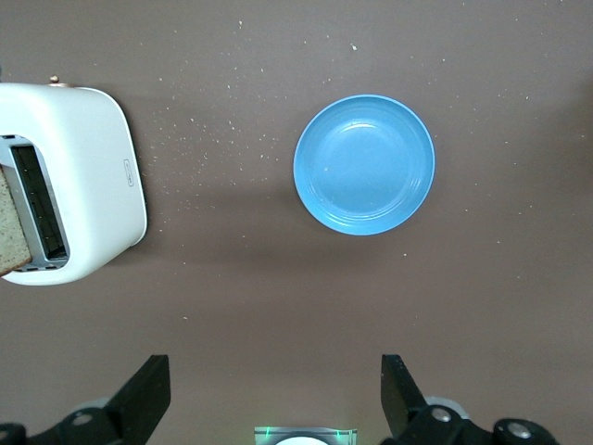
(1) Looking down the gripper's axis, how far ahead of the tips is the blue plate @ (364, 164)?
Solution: It's 36.7 cm.
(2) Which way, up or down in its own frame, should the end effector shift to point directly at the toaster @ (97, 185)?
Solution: To aim directly at the toaster @ (97, 185), the end effector must shift, in its own frame, up.
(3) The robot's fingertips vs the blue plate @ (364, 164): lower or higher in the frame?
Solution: In the frame, the robot's fingertips appear lower than the blue plate @ (364, 164).
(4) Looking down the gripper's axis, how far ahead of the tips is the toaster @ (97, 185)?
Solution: It's 26.3 cm.
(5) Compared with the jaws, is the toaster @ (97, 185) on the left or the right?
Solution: The toaster @ (97, 185)? left.
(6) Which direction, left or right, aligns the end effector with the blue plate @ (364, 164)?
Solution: Should be right.
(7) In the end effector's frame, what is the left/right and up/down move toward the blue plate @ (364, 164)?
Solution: It's 10.3 cm to the right and 12.0 cm up in the gripper's frame.
